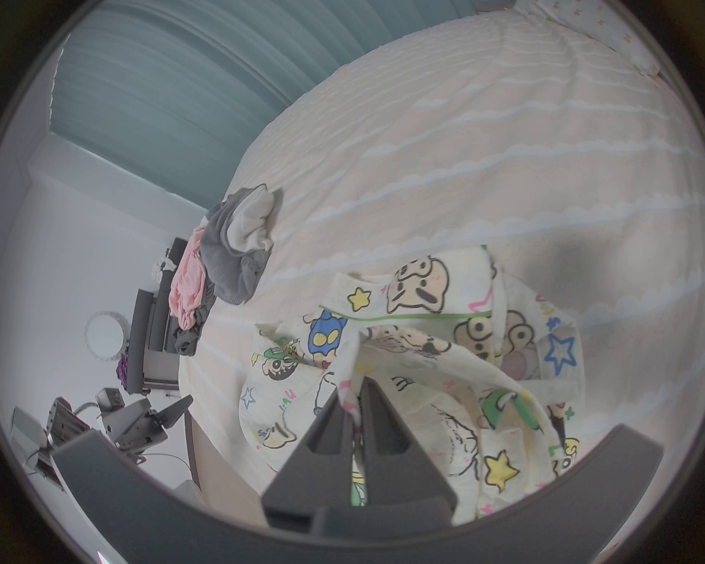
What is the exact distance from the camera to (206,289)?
43.4cm

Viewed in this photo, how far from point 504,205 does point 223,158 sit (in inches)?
79.83

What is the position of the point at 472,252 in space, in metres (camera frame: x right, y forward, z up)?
(0.067, 0.096, 0.017)

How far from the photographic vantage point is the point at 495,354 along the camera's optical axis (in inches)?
3.62

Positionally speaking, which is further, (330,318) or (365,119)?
(365,119)

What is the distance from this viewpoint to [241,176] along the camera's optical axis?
0.768 metres

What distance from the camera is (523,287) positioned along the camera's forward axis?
0.100m

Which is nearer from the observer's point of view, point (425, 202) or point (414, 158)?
point (425, 202)

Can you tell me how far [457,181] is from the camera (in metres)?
0.155

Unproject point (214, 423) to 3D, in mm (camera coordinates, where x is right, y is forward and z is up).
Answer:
(-303, 300, -308)

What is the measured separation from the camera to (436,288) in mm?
108

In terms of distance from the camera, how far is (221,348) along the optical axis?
0.346 meters

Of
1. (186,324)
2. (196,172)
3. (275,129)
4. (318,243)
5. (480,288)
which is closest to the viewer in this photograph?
(480,288)

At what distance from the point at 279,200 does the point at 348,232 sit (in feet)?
0.784

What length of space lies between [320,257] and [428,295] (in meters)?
0.156

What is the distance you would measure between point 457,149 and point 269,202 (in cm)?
33.2

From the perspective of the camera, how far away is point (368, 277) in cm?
18.5

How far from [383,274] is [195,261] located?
52.9 cm

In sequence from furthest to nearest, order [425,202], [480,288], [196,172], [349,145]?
[196,172] → [349,145] → [425,202] → [480,288]

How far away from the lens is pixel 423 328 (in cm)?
10.7

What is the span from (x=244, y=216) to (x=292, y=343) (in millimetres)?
247

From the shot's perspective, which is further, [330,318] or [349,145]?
[349,145]

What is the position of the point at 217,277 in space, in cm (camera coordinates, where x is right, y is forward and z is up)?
(-24.1, 29.7, 0.9)
